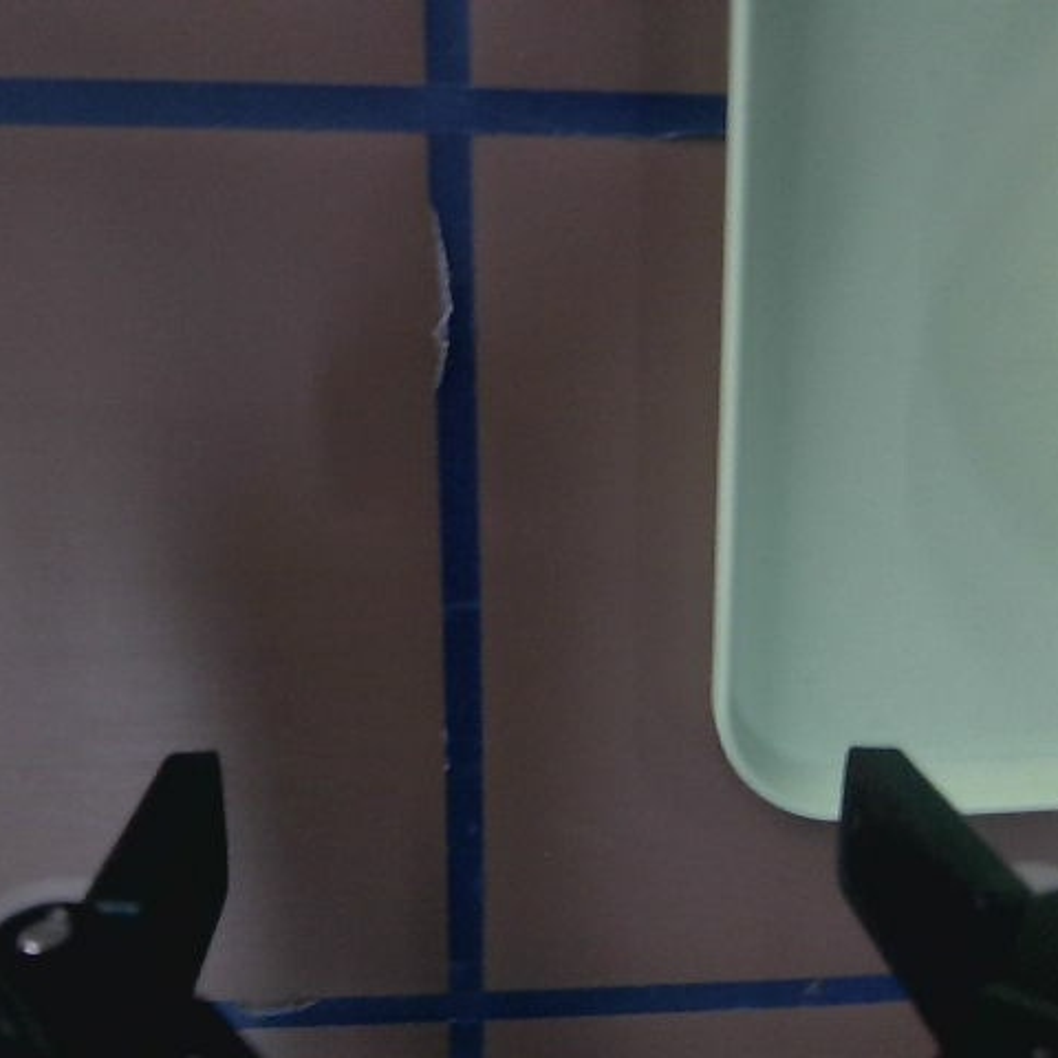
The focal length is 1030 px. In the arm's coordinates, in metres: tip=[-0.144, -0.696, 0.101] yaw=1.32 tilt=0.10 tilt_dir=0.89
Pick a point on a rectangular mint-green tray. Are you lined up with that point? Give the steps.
Rectangular mint-green tray: at (931, 505)
Where the gripper would land: (476, 587)
Error right in the image ≈ 0.113 m
Error up in the image ≈ 0.018 m
Image right, in the arm's axes = (cos(yaw), sin(yaw)) = (cos(1.32), sin(1.32)) = (0.248, 0.969)
Image up, in the arm's axes = (-sin(yaw), cos(yaw)) = (-0.969, 0.248)
Move = error right × image right + error up × image up = 0.113 × (0.248, 0.969) + 0.018 × (-0.969, 0.248) = (0.011, 0.114) m
Goal = tip + move = (-0.144, -0.696) + (0.011, 0.114) = (-0.133, -0.582) m
Length of the move = √(0.011² + 0.114²) = 0.115 m
Lined up (within 0.02 m)? 0.115 ≥ 0.02, so no
